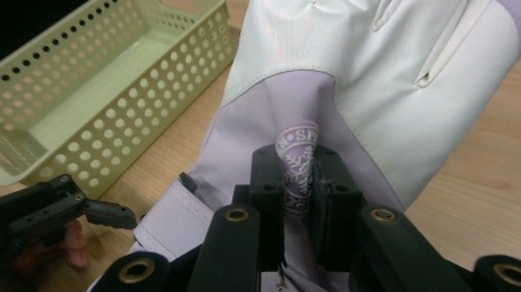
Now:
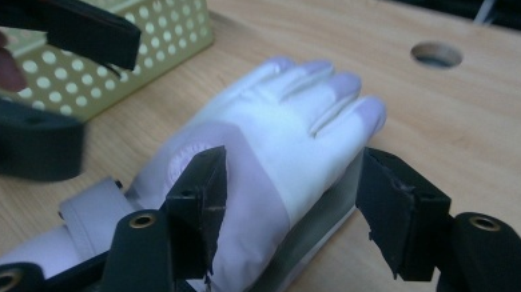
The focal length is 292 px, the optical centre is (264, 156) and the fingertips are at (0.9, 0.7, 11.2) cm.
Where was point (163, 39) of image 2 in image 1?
[191, 72]
